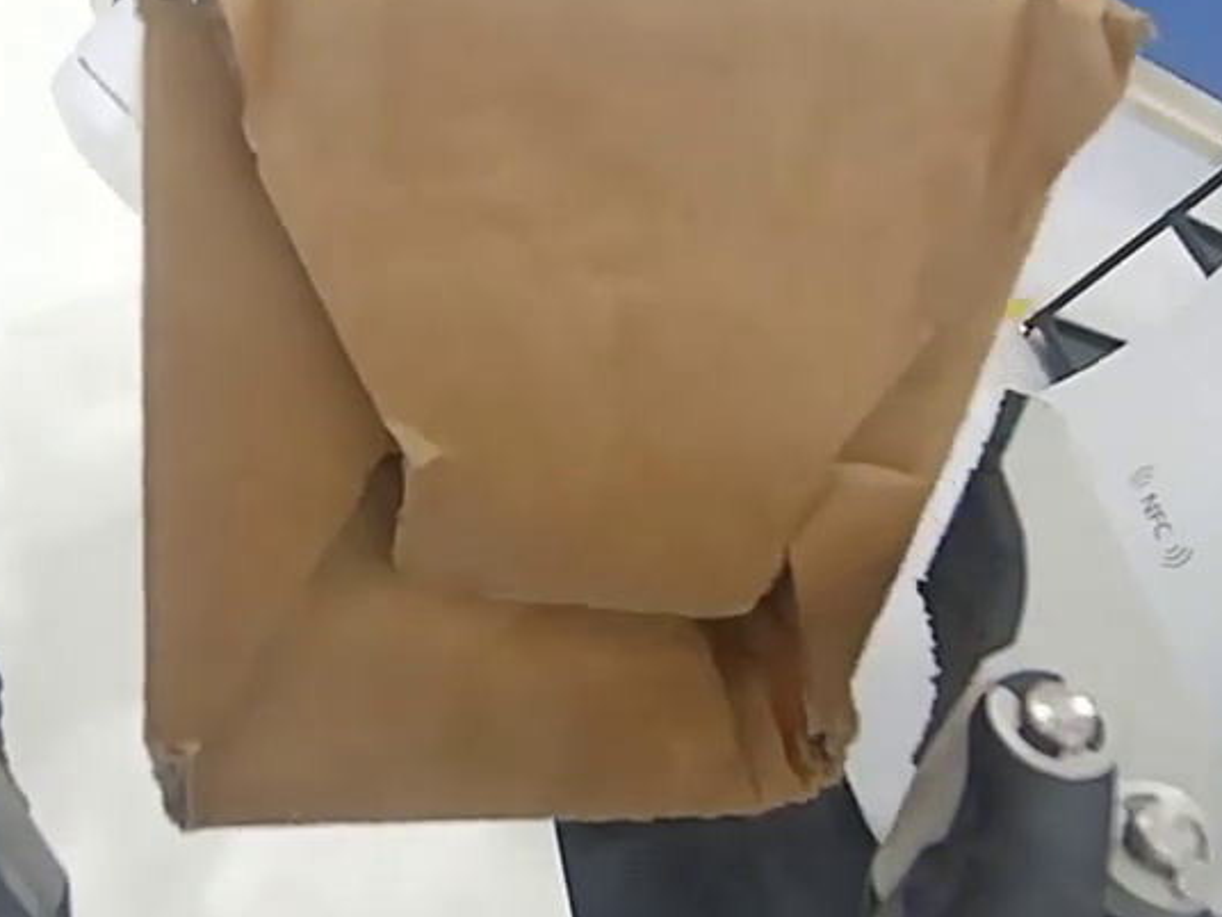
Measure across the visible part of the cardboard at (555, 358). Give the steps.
Actual size ≈ 7.5 cm
Edges: (144, 361), (983, 356)
Size in pixels = sqrt((983 - 144)^2 + (361 - 356)^2) = 839 px
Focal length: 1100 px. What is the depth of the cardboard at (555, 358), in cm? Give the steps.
Distance = focal length * actual size / size in pixels = 1100 * 7.5 / 839 = 9.8 cm
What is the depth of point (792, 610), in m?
0.11
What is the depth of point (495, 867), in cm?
44.0
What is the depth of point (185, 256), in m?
0.09
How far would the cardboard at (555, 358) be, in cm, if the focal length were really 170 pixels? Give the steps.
Distance = focal length * actual size / size in pixels = 170 * 7.5 / 839 = 1.5 cm
